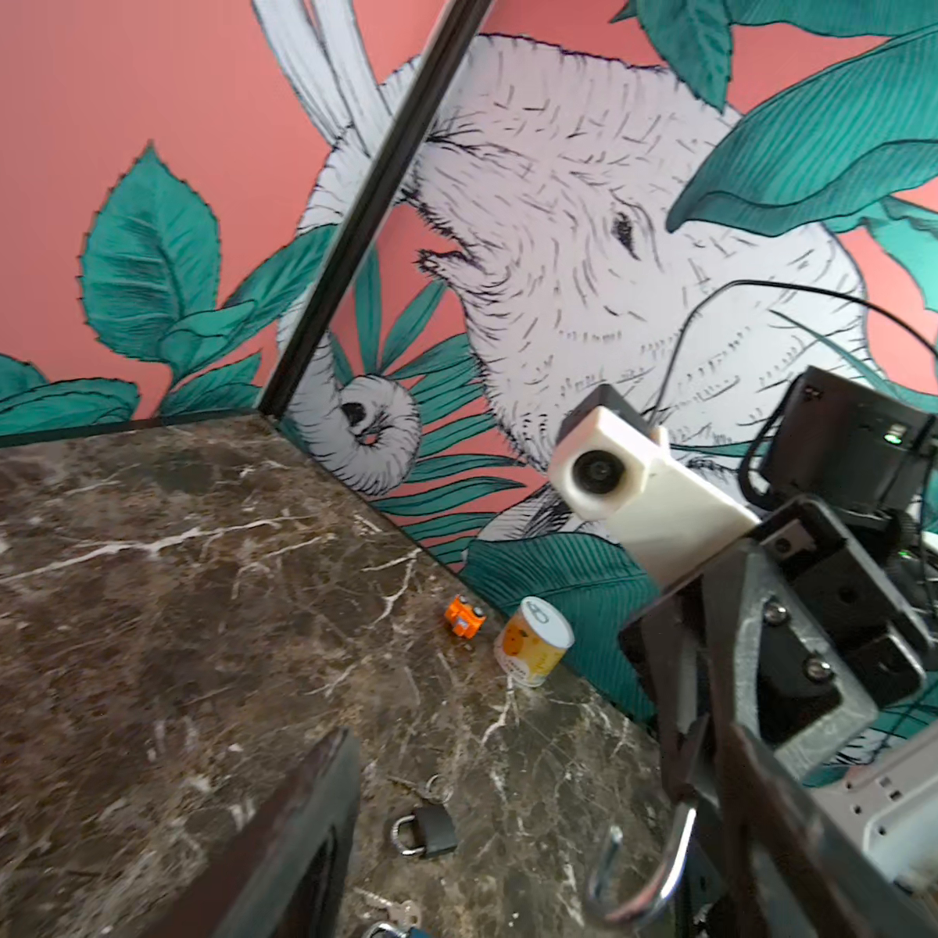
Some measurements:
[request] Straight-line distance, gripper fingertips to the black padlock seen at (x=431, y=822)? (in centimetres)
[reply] roughly 37.6 centimetres
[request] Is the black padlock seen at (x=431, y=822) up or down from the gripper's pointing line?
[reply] down
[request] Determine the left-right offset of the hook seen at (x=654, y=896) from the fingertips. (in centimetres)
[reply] right 2.6 centimetres
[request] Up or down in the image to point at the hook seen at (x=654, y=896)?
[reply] down
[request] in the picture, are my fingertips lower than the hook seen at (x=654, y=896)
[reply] no
